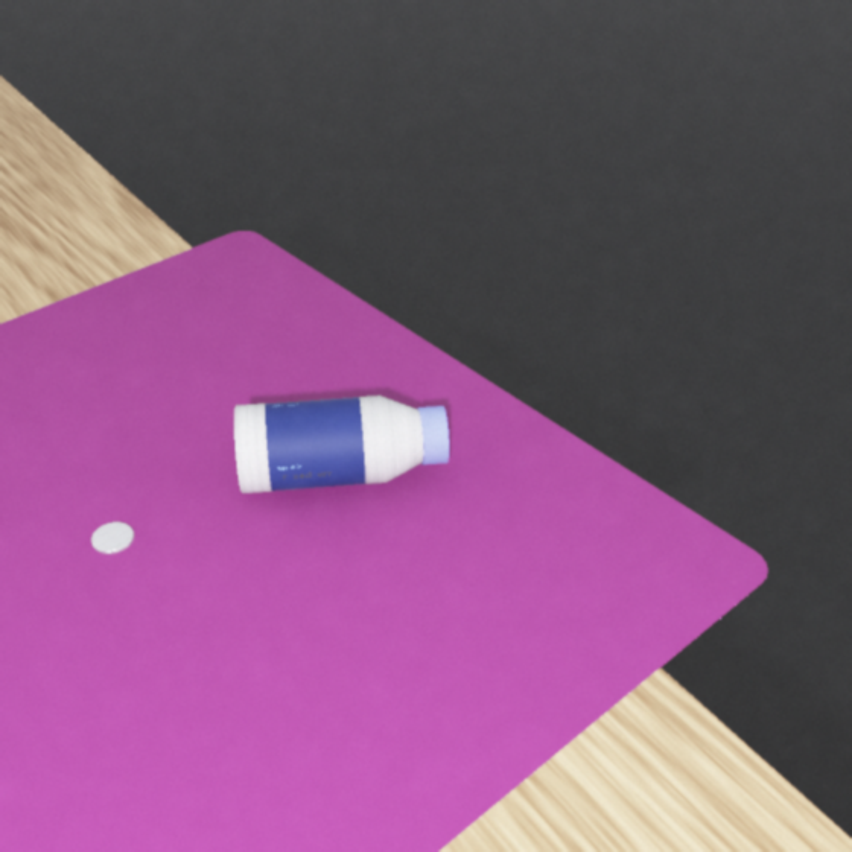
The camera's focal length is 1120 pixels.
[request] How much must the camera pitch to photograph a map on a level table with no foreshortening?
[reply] roughly 51°
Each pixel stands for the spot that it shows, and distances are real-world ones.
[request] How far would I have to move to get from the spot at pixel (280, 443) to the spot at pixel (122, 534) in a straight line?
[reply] roughly 92 millimeters
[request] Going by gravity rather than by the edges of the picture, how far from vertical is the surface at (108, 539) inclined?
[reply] roughly 90°
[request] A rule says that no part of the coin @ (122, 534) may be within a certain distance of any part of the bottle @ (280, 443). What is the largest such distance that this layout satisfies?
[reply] roughly 57 millimeters
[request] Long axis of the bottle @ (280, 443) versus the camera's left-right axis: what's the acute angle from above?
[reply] roughly 7°
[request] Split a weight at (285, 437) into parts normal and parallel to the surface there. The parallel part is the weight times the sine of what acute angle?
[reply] roughly 39°
